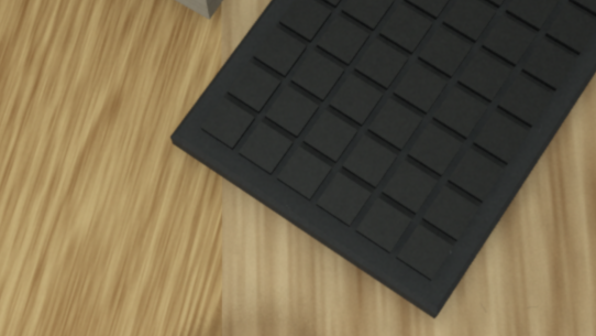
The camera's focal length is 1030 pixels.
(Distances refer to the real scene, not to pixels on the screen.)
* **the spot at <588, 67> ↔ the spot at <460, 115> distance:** 5.8 centimetres
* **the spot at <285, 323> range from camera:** 41.9 centimetres
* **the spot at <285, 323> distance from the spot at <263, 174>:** 6.1 centimetres
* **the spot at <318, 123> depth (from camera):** 42.5 centimetres
